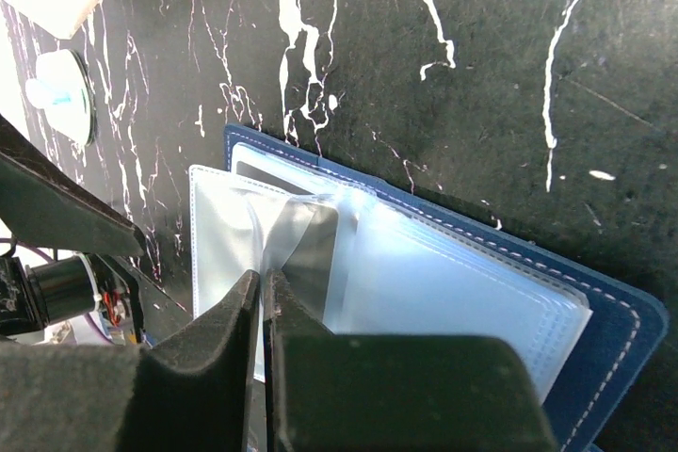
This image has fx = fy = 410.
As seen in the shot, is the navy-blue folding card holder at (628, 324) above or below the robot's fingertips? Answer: Below.
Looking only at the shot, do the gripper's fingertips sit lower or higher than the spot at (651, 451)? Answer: Higher.
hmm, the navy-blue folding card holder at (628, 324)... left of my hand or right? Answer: Right.
